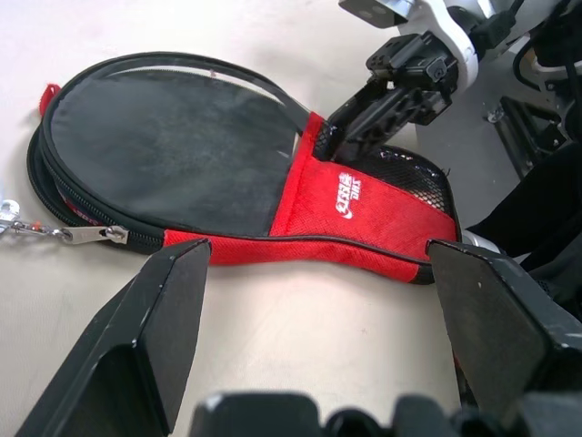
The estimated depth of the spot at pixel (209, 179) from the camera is 21.2 cm.
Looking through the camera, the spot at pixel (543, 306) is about 6.4 cm away.
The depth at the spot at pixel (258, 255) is 18.9 cm.
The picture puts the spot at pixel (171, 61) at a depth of 27.2 cm.
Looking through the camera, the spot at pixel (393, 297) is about 20.9 cm away.
